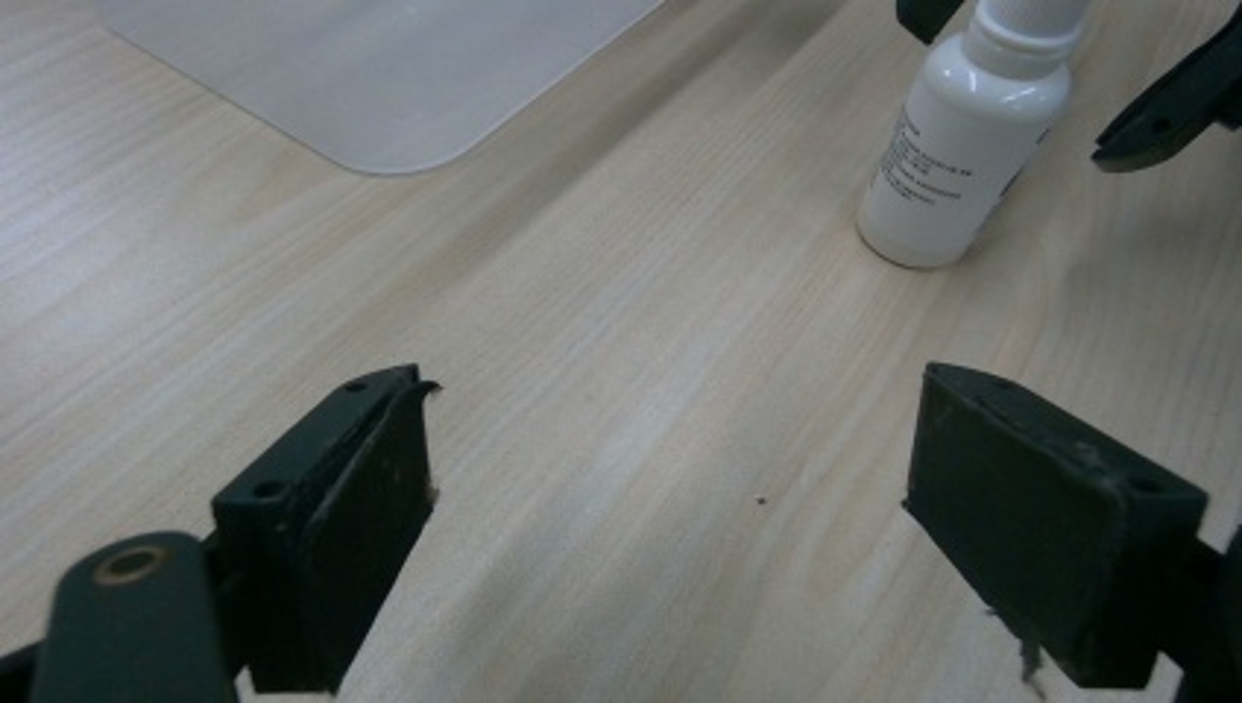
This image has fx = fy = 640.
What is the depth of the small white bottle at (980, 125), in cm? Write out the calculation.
Actual size: about 3.0 cm
Edge pixels: (918, 82), (1027, 157)
Apparent size = sqrt((1027 - 918)^2 + (157 - 82)^2) = 132 px
Distance = focal length * actual size / apparent size = 640 * 3.0 / 132 = 14.5 cm
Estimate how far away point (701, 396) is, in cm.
15.2
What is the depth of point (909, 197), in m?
0.160
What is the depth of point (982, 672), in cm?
12.0
